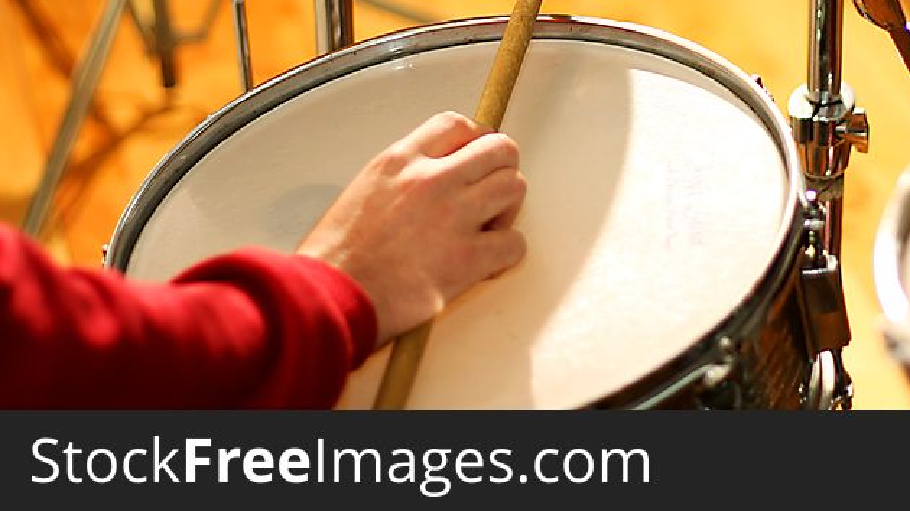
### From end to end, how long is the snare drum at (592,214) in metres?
0.321 m

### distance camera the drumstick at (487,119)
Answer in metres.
1.178 m

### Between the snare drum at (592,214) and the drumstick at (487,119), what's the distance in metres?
0.073 m

